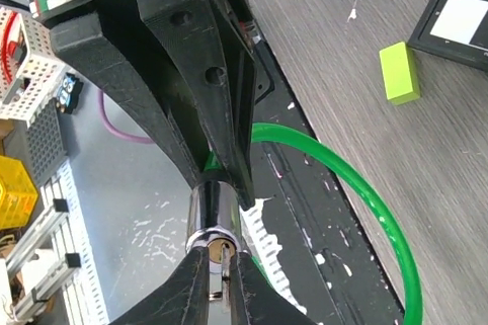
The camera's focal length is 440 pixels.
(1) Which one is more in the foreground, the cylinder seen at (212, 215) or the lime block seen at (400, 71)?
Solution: I'd say the cylinder.
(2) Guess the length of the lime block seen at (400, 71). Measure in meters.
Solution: It's 0.056 m long.
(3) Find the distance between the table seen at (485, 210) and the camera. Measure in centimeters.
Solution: 37.0 cm from the camera.
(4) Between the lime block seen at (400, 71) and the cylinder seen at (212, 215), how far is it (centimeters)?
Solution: That's roughly 30.8 cm.
